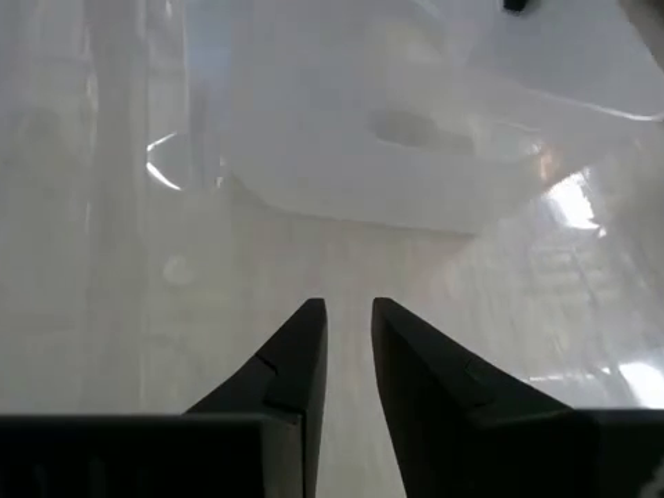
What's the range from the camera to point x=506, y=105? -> Roughly 0.262 m
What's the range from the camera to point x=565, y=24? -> Roughly 0.336 m
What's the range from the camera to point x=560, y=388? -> Roughly 0.182 m
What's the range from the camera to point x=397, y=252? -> Roughly 0.189 m
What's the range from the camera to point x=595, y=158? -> Roughly 0.260 m
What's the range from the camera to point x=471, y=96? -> Roughly 0.258 m
